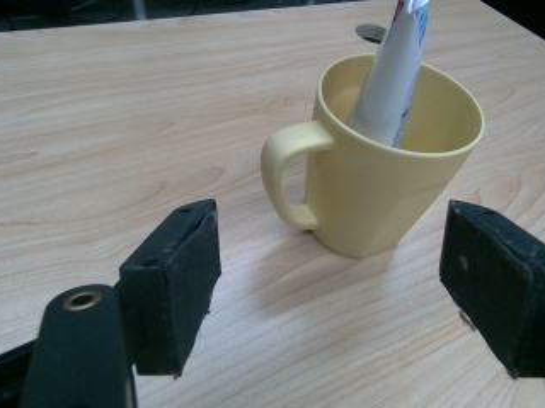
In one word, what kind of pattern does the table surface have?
Woodgrain
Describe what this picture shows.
A yellow mug holding a white tube stands on a light wooden table, between the dark fingers of a gripper.
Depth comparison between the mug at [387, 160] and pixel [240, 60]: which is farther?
pixel [240, 60]
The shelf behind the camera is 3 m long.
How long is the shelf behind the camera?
The shelf behind the camera is 3 m long.
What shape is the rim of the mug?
Round
